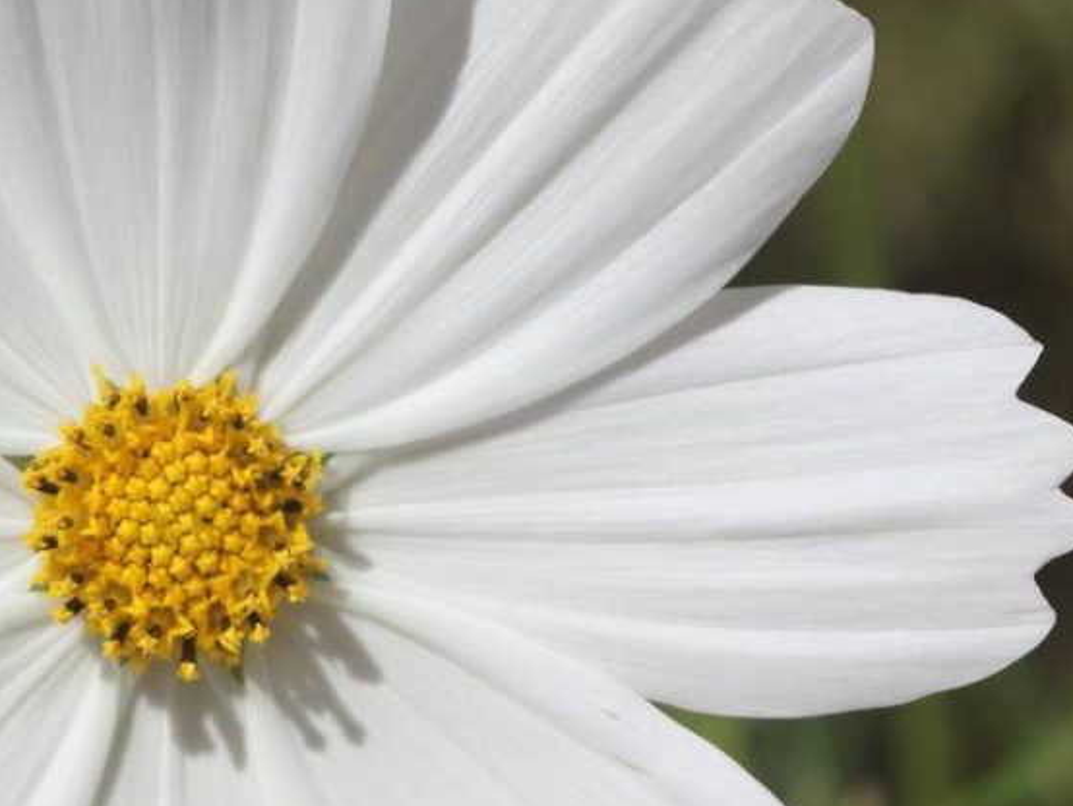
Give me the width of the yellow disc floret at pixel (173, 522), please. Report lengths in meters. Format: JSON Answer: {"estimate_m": 0.013}
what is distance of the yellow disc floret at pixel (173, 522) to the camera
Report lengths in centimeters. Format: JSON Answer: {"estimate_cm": 16.1}
